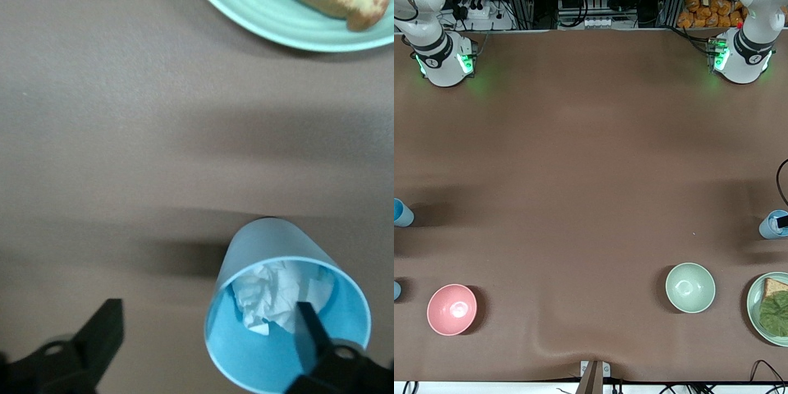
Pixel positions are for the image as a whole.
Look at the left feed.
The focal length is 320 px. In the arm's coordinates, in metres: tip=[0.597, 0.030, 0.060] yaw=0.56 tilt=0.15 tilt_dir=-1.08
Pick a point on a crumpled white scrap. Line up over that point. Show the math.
Crumpled white scrap: pixel (280, 291)
Spot straight below the gripper: (209, 320)
Error right in the image ≈ 0.040 m
Error up in the image ≈ 0.003 m
Image right, in the arm's axes = (cos(yaw), sin(yaw)) = (cos(0.56), sin(0.56)) = (0.847, 0.531)
Image up, in the arm's axes = (-sin(yaw), cos(yaw)) = (-0.531, 0.847)
Move = error right * image right + error up * image up = 0.040 * (0.847, 0.531) + 0.003 * (-0.531, 0.847) = (0.032, 0.024) m
New position = tip + move = (0.597, 0.030) + (0.032, 0.024) = (0.629, 0.054) m
Distance to move = sqrt(0.032^2 + 0.024^2) = 0.040 m
Lined up before the move (within 0.02 m)? 0.040 >= 0.02, so no
